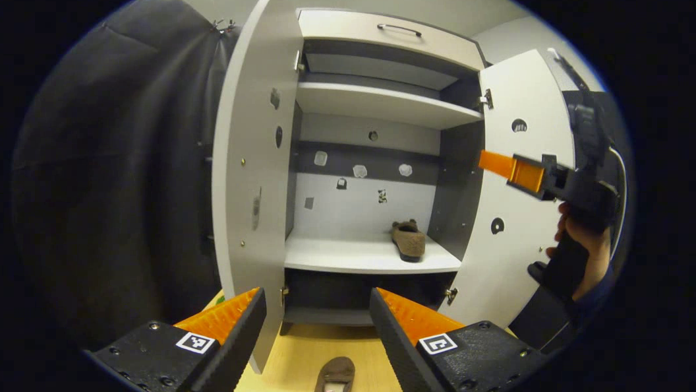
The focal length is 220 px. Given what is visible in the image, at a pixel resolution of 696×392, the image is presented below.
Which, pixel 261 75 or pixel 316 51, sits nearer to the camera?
pixel 261 75

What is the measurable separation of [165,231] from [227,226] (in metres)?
0.57

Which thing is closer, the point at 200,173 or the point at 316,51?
the point at 316,51

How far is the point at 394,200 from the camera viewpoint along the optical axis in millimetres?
674

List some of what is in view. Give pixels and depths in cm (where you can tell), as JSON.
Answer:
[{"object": "wooden floor", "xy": [294, 367]}, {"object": "white shoe cabinet", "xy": [373, 101], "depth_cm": 43.0}]

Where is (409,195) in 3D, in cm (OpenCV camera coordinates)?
(20.4, -0.2, 67.5)

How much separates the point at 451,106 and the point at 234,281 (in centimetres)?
53.4

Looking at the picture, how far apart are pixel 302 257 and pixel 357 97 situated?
43.4 cm

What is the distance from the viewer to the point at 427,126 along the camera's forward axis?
1.983 feet

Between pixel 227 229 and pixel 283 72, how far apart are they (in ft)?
0.93

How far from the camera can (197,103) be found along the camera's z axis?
1.931ft

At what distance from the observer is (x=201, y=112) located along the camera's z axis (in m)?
0.62

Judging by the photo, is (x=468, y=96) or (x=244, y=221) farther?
(x=468, y=96)

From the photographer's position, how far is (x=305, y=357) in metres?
0.39

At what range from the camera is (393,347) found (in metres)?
0.08

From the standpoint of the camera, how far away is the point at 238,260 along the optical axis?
203 millimetres

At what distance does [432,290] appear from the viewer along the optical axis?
0.58 metres

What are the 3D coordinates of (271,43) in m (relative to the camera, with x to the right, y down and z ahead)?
(-0.092, -0.235, 0.198)
